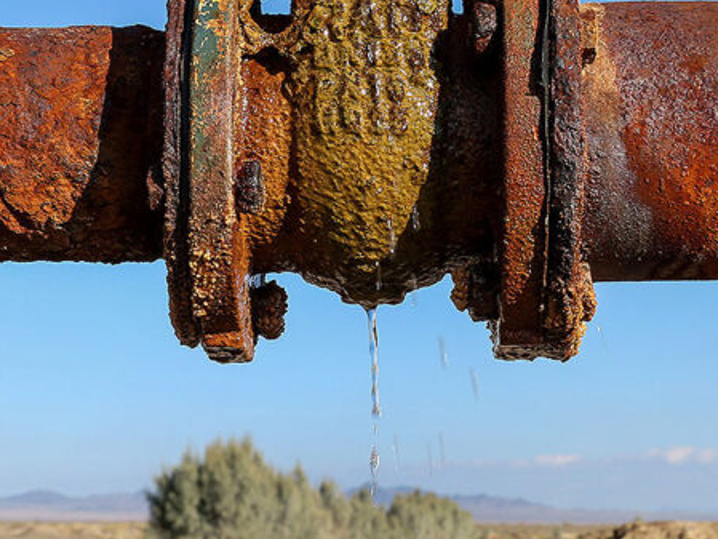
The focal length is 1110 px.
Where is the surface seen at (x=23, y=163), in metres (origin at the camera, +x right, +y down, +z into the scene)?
(-0.43, -0.14, 1.44)

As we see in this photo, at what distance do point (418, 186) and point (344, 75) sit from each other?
17cm

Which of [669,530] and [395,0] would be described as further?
[669,530]

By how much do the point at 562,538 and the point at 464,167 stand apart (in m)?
24.9

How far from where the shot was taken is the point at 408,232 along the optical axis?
140 centimetres

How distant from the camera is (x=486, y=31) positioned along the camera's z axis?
4.54ft

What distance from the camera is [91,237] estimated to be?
149 cm

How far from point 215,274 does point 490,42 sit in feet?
1.48

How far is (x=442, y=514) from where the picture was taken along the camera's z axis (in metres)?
23.2

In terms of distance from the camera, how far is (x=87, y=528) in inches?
1794

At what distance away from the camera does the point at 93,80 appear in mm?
1465

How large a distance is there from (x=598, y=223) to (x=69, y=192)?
682 mm

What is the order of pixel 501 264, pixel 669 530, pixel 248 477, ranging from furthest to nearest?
pixel 248 477 > pixel 669 530 > pixel 501 264

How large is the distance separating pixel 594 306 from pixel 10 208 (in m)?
0.76

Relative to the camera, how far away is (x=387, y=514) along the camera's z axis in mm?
22470

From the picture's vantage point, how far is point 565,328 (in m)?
1.40

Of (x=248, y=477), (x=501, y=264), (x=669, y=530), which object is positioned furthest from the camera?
(x=248, y=477)

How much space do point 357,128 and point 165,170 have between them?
241 mm

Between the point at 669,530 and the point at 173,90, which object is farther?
the point at 669,530

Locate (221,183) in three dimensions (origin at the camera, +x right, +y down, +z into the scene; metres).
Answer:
(-0.16, -0.10, 1.34)

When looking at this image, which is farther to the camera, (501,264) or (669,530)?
(669,530)

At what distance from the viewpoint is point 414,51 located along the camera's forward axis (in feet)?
4.67

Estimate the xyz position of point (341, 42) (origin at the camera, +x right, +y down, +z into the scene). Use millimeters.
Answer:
(-23, -297, 1431)
